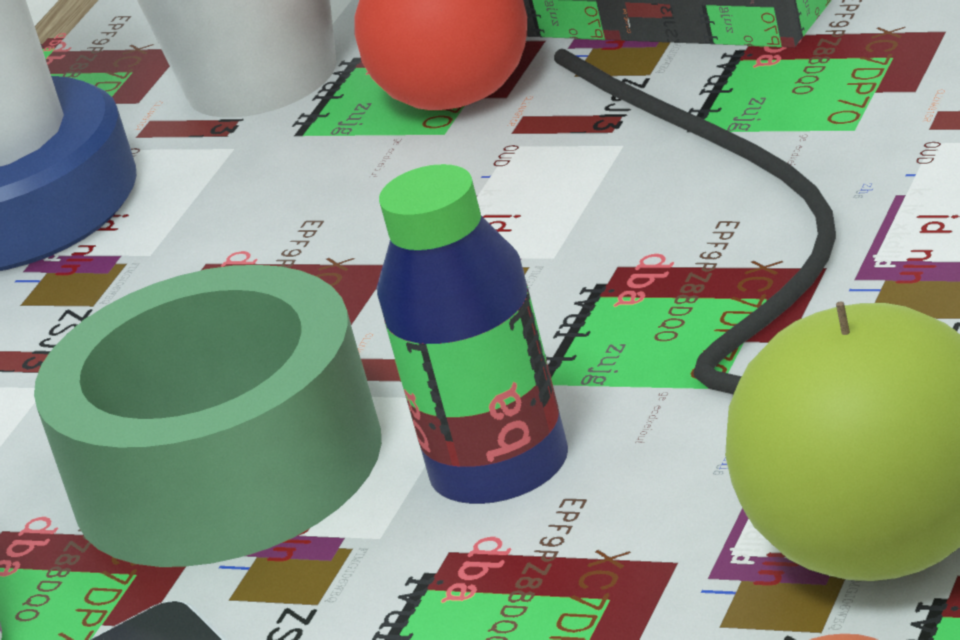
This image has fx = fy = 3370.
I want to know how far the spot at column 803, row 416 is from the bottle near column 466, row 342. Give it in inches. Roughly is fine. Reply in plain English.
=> ~5 inches
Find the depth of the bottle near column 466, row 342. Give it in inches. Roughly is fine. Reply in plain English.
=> 42 inches.
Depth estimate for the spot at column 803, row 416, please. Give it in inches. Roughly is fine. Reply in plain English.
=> I'd estimate 38 inches.
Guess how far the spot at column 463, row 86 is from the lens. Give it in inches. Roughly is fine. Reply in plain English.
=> Its depth is about 51 inches.
